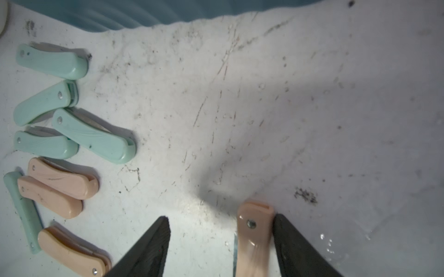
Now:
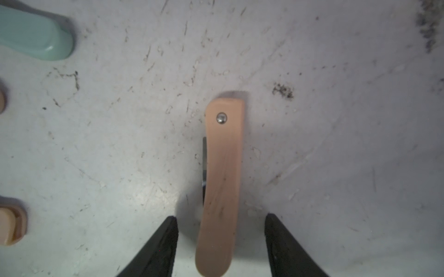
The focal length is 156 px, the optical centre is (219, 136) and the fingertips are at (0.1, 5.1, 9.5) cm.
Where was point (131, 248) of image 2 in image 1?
out of view
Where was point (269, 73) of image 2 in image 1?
[290, 178]
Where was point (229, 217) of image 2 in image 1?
out of view
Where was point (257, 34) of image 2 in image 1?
[276, 142]
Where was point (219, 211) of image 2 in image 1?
out of view
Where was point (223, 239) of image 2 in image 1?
out of view
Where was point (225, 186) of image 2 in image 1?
out of view
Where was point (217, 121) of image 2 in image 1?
[247, 226]
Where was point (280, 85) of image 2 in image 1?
[302, 190]
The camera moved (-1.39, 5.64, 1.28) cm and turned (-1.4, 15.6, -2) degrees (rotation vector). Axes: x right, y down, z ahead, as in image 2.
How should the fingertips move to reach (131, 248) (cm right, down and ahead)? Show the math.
Match in image 1: out of view, so can't triangulate
Depth by eye ≈ 10.4 cm
Right of the camera ≈ -5.9 cm
Down from the camera ≈ 7.0 cm
From the fingertips = (right, down, depth) − fingertips = (-5.9, 7.0, 10.4) − (0.1, 5.1, 9.5) = (-6.0, 1.9, 0.9) cm
Would closing now pinch that exact spot? no
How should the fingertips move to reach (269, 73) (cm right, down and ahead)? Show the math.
Match in image 1: (290, 178)
Lens distortion: small
With the camera's turn undone = (290, 178) rotated by (1.4, -15.6, 2) degrees = (242, 172)
Disparity in y = 172 − 73 = 99 px
Pixels from centre = 172 − 136 = 36 px
Depth = (focal length × move down − pixels from centre × move ahead) ÷ disparity = (156 × 5.64 − 36 × 1.28) ÷ 99 = (879.84 − 46.08) ÷ 99 = 833.76 ÷ 99 = 8.4 cm
Right of the camera ≈ 2.7 cm
Down from the camera ≈ -3.2 cm
From the fingertips = (right, down, depth) − fingertips = (2.7, -3.2, 8.4) − (0.1, 5.1, 9.5) = (2.6, -8.3, -1.1) cm
Would closing now pinch that exact spot? no
